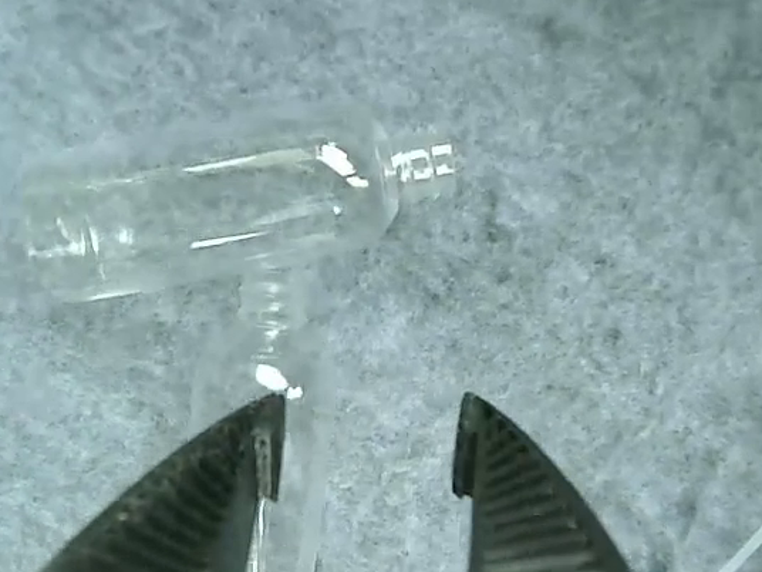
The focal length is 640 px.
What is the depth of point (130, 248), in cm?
19.9
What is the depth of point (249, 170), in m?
0.192
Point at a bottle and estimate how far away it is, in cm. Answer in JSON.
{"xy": [282, 188], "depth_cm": 19.3}
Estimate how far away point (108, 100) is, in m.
0.188
